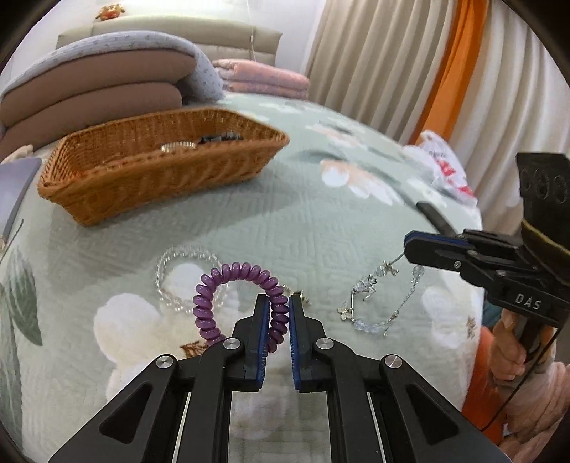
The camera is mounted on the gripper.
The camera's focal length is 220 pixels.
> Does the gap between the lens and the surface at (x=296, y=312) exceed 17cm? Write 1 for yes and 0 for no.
0
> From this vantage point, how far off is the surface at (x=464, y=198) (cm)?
In this image, the depth of the surface at (x=464, y=198) is roughly 56.2cm.
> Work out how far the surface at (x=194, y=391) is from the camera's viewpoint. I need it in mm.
The estimated depth of the surface at (x=194, y=391) from the camera is 54mm.
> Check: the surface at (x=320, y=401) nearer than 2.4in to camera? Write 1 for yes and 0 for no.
0
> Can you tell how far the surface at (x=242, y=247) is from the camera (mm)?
The distance between the lens and the surface at (x=242, y=247) is 191mm.
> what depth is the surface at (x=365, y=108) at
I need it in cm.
The z-distance from the camera to the surface at (x=365, y=108) is 155.3cm.
